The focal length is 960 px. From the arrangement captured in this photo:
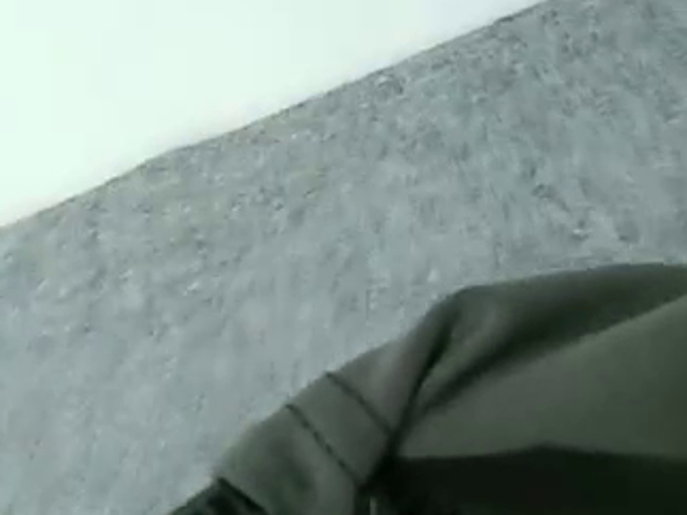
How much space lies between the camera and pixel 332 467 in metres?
0.126

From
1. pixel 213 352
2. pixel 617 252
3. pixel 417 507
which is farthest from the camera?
pixel 213 352

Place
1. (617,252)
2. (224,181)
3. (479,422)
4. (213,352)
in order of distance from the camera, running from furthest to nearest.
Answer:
(224,181), (213,352), (617,252), (479,422)

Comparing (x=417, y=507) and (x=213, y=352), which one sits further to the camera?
(x=213, y=352)

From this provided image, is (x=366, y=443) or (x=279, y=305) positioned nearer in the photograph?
(x=366, y=443)

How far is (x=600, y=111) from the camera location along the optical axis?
29.9 centimetres

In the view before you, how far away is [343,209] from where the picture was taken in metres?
0.317

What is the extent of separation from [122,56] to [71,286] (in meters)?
0.085

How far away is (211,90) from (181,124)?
0.019 m

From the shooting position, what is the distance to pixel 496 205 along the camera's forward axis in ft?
0.963

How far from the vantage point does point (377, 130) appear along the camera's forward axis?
1.095 feet

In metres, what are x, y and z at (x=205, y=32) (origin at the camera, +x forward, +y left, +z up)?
(0.351, 0.049, 0.080)

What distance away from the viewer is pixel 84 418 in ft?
1.012

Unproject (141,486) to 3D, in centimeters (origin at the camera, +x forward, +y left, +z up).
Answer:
(28.4, 6.0, -6.8)

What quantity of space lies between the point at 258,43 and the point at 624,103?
13.4 centimetres

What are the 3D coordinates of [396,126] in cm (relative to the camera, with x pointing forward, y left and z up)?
(33.2, -1.8, 4.5)

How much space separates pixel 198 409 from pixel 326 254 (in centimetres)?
6.3

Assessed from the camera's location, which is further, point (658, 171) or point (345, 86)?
point (345, 86)

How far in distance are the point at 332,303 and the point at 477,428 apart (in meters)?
0.148

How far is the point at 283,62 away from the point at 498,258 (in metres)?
0.127

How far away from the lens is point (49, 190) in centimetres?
39.1

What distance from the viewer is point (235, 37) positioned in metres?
0.353

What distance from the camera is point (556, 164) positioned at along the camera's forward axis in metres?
0.294
